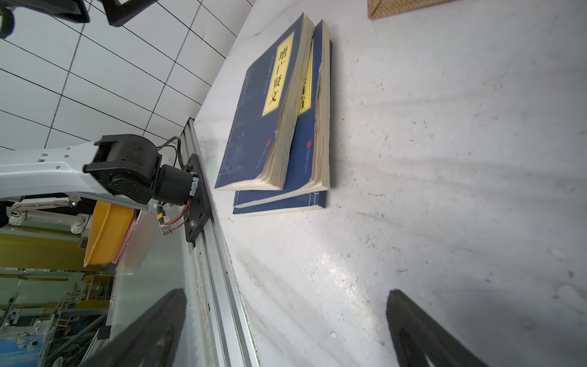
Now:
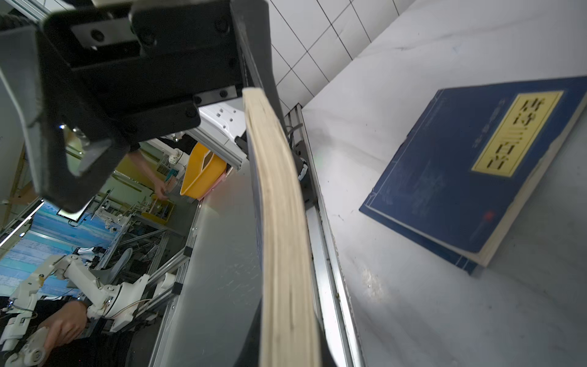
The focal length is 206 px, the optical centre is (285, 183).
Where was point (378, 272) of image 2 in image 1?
[264, 264]
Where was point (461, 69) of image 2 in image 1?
hidden
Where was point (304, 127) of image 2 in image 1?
[196, 139]
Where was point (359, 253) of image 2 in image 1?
[247, 251]
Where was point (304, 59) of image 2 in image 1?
[175, 71]
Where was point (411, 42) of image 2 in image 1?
[261, 26]
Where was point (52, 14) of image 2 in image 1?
moved
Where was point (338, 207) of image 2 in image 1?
[227, 209]
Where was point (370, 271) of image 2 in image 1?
[258, 267]
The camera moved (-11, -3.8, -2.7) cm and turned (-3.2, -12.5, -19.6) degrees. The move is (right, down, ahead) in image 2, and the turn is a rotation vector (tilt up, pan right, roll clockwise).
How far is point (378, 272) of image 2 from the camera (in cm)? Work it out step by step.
In image 1: (264, 264)
Lens distortion: small
Without the rotation = (264, 264) rotated by (3.2, 12.5, 19.6) degrees = (285, 246)
Parallax in x = 285 - 378 = -93 px
Pixels from centre = 285 - 285 = 0 px
Depth = (focal length × move right - pixels from centre × move ahead) / parallax = (206 × (-11) - 0 × (-2.7)) / (-93) = (-2266 - 0) / (-93) = -2266 / (-93) = 24.4 cm
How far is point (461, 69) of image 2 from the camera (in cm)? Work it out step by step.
In image 1: hidden, so can't triangulate
Depth by eye ≈ 30.2 cm
